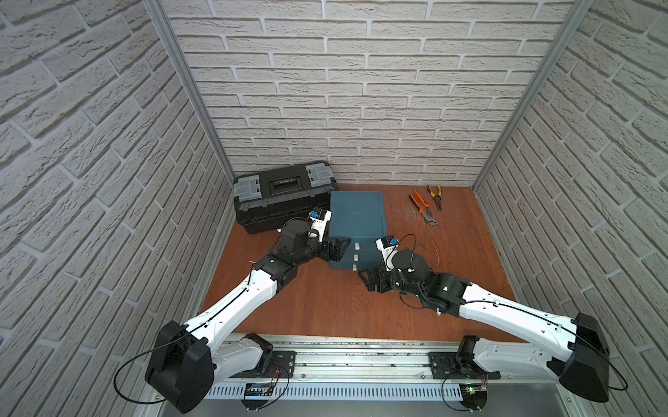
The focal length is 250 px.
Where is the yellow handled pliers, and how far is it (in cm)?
(437, 197), 118.6 cm
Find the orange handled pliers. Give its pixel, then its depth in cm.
(424, 208), 114.9 cm
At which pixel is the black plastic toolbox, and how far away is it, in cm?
(270, 201), 94.2 cm
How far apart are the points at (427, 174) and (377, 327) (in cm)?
74.4
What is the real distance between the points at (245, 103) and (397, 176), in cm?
73.0
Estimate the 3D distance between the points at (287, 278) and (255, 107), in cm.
70.2
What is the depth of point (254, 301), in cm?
51.2
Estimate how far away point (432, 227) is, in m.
1.086
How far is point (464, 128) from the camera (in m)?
1.030
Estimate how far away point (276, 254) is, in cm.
62.7
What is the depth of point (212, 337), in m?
0.423
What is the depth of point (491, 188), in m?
1.165
